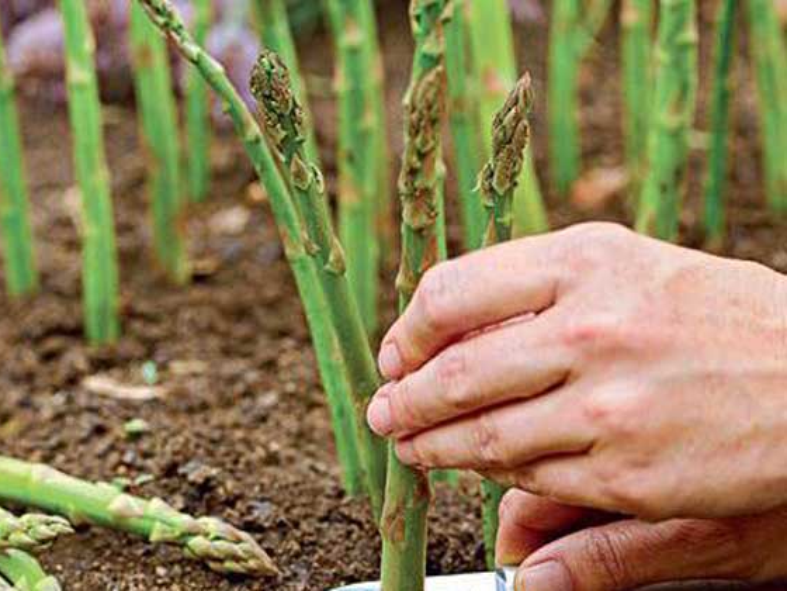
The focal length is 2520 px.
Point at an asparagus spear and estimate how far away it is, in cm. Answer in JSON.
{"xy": [502, 230], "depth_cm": 99.5}
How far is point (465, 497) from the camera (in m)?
1.230
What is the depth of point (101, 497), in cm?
116.0
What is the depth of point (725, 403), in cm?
89.8
